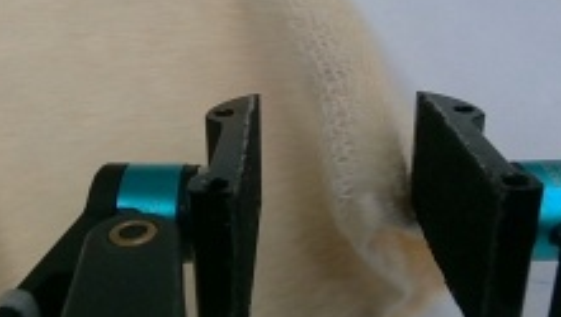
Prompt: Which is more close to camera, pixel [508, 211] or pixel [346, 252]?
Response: pixel [508, 211]

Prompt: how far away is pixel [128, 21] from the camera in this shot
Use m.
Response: approximately 0.173 m

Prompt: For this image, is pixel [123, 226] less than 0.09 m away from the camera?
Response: yes

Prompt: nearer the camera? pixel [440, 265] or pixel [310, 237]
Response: pixel [440, 265]

